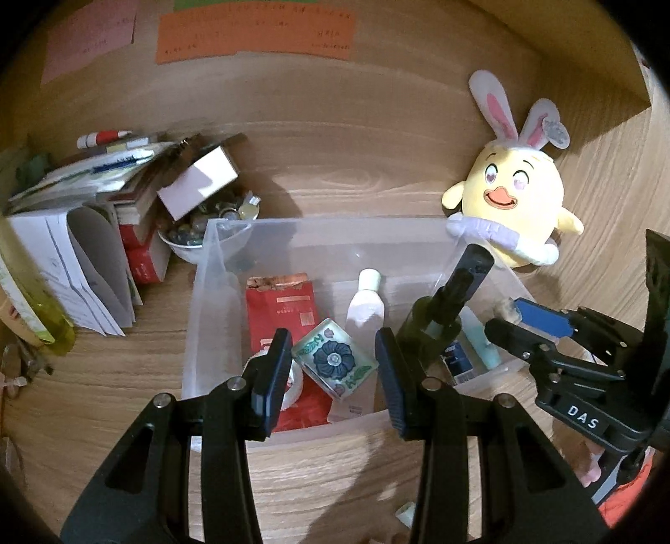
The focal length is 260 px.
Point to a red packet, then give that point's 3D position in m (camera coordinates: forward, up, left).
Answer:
[280,309], at (0.195, -0.030, 0.042)

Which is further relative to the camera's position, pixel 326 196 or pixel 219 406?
pixel 326 196

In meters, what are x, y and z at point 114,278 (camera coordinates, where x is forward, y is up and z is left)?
(0.157, -0.007, 0.184)

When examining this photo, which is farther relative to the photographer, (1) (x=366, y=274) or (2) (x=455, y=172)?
(2) (x=455, y=172)

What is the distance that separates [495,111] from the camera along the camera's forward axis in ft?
0.826

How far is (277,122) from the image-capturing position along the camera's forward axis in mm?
243

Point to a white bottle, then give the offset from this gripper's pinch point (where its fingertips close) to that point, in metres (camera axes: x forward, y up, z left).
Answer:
[364, 307], offset (0.091, 0.003, -0.026)

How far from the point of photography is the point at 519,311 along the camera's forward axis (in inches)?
6.55

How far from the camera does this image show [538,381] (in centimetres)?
9.9

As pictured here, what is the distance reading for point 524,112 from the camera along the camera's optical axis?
0.271 metres

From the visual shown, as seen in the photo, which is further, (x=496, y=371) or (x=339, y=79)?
(x=339, y=79)

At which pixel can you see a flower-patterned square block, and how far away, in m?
(336, 361), 0.115 m

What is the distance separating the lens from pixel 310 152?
0.917 ft

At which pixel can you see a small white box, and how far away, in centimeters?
[197, 186], 19.4 centimeters

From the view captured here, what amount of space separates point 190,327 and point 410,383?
0.354ft

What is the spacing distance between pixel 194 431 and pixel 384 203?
1.151 feet

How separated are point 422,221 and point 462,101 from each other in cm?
21.0

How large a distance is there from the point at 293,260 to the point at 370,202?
0.174 m

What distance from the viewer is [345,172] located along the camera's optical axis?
12.19 inches

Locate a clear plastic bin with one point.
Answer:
[336,225]

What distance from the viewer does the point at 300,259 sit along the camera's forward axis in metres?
0.229

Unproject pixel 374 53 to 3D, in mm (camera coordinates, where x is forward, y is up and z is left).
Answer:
(208, 241, -45)
